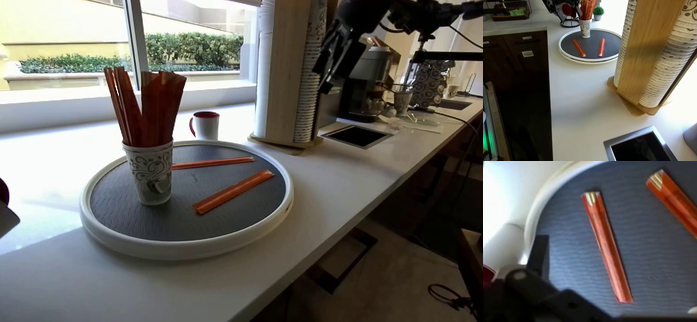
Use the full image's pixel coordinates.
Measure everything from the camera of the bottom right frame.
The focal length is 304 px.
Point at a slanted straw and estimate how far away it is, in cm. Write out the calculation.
Location: (681, 206)
Edges: (677, 217), (693, 202)
Size in pixels = √((693 − 677)² + (217 − 202)²) = 22 px
Physical size ≈ 2.7 cm
Depth = focal length × physical size / size in pixels = 304 × 2.7 / 22 = 37.3 cm
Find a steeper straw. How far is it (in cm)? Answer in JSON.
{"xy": [607, 246], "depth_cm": 47.0}
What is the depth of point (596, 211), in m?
0.437
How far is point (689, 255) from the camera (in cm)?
42.5
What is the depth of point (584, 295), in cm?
56.0
